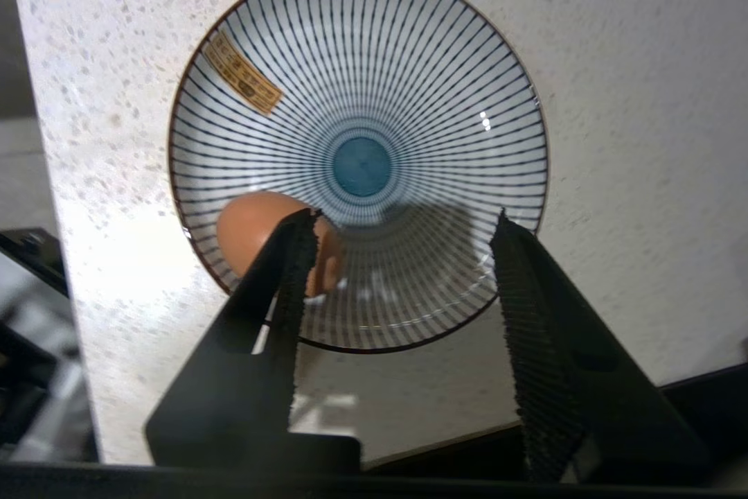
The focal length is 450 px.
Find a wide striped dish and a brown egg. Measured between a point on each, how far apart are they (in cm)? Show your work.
Wide striped dish: at (397, 139), depth: about 23.2 cm
Brown egg: at (253, 213), depth: about 18.2 cm
Gap in the image plane: about 7.7 cm
Depth gap = 23.2 - 18.2 = 5.0 cm
Total distance = sqrt(gap in the image plane^2 + depth gap^2) = sqrt(7.7^2 + 5.0^2) = 9.2 cm
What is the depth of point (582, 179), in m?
0.265
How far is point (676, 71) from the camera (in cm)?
28.2
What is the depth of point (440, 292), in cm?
22.7
